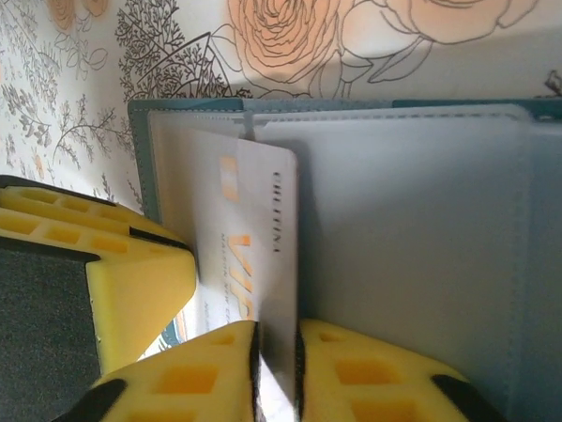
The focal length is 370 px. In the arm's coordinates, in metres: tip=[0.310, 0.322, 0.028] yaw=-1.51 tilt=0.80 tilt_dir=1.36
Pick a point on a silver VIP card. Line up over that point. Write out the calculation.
Silver VIP card: at (251, 243)
Spot straight below the gripper: (276, 336)
Gap right in the picture ≈ -0.008 m
Gap up in the picture ≈ 0.023 m
Picture right, in the arm's axes = (cos(yaw), sin(yaw)) = (cos(-1.51), sin(-1.51)) = (0.061, -0.998)
Picture up, in the arm's axes = (-sin(yaw), cos(yaw)) = (0.998, 0.061)
Move = gap right × picture right + gap up × picture up = -0.008 × (0.061, -0.998) + 0.023 × (0.998, 0.061) = (0.022, 0.009) m
Target = tip + move = (0.310, 0.322) + (0.022, 0.009) = (0.332, 0.331) m
Distance to move = √(0.022² + 0.009²) = 0.024 m
Already lined up (within 0.02 m)? 0.024 ≥ 0.02, so no
